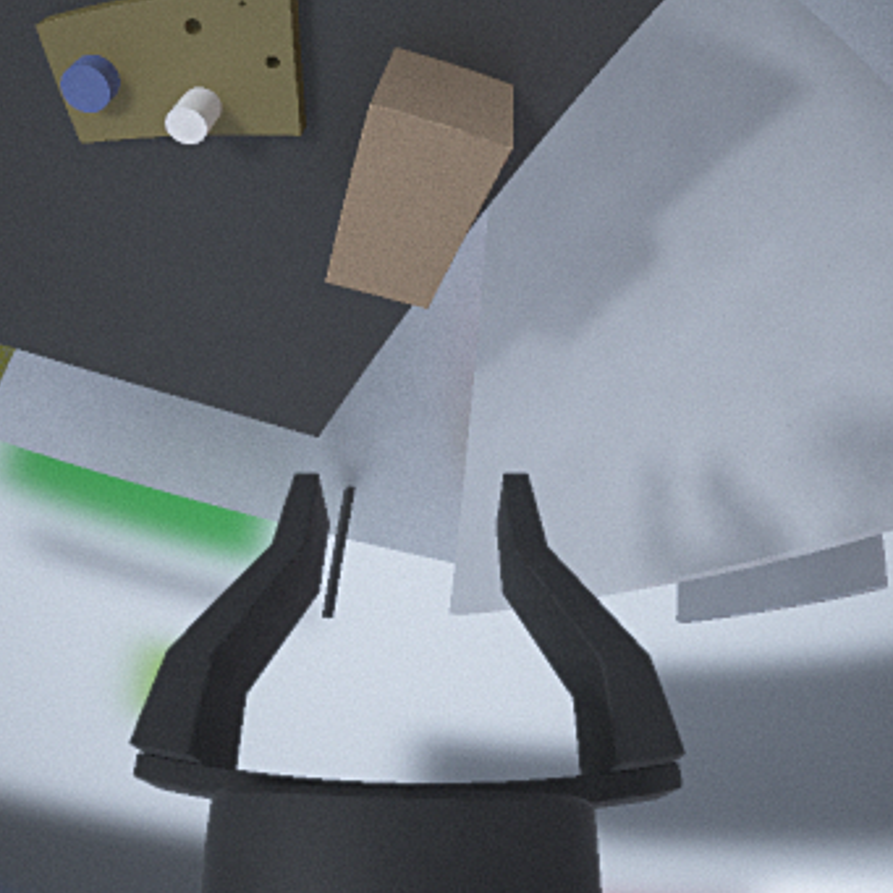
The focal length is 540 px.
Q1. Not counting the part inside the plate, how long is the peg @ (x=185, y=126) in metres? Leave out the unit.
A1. 0.026

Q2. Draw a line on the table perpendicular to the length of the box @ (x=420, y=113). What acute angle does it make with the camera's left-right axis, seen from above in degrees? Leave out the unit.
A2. 16

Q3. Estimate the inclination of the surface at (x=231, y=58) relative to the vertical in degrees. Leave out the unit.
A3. 90

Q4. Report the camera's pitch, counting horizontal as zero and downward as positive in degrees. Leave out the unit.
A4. 24

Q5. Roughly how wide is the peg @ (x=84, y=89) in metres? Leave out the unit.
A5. 0.041

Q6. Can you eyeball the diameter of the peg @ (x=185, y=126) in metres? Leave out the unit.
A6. 0.030

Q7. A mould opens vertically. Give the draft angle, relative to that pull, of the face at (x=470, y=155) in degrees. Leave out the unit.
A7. 90

